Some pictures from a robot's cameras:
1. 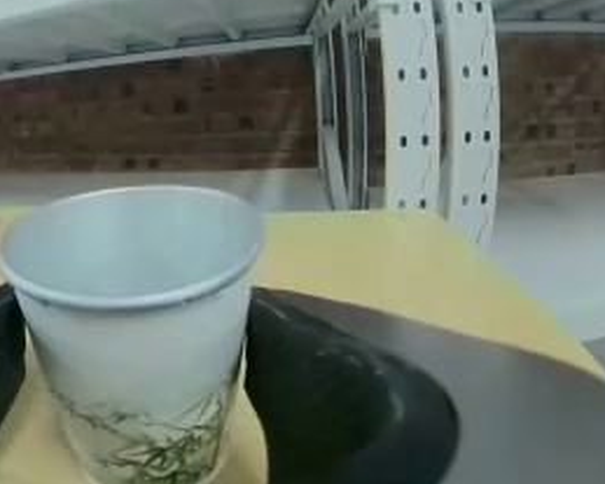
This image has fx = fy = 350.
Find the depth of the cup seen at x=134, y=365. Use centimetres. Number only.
7.1

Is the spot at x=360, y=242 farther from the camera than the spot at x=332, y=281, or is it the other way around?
spot at x=360, y=242

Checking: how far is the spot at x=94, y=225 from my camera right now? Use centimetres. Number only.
10.0

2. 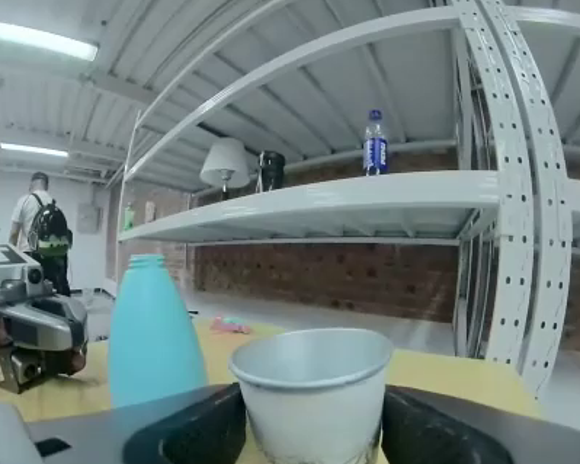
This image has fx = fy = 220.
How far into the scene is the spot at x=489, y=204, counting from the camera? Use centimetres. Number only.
24.7

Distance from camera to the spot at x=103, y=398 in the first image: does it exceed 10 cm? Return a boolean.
False

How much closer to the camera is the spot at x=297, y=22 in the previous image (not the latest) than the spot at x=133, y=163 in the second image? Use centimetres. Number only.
291.6

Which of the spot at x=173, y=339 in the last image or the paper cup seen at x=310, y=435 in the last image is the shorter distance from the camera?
paper cup seen at x=310, y=435 in the last image

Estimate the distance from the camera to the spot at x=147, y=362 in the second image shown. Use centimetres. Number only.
11.9

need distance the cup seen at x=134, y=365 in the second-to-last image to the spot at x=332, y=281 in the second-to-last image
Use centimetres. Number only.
18.8

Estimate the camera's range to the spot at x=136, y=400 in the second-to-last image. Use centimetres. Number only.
7.8

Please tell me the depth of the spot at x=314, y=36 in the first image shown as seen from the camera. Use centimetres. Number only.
76.1

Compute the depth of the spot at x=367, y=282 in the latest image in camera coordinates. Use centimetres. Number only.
95.5

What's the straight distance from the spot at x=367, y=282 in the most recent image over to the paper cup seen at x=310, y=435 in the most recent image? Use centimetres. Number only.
97.9

